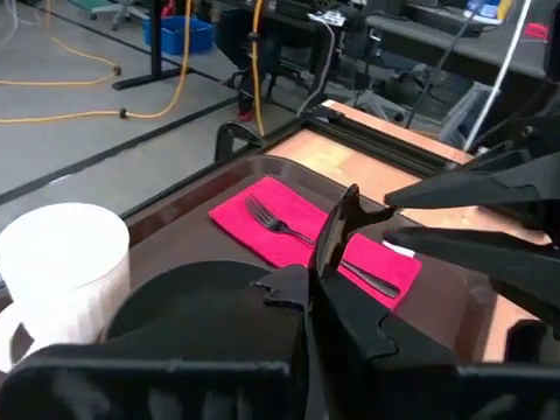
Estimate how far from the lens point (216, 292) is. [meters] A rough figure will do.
I'd say 0.30 m.
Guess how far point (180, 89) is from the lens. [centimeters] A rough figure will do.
It's 283 cm away.
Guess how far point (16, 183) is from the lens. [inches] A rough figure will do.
That's 65 in.
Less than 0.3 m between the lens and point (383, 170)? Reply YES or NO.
NO
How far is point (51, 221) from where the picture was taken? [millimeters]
The depth is 270 mm.
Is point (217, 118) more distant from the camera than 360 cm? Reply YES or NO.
NO
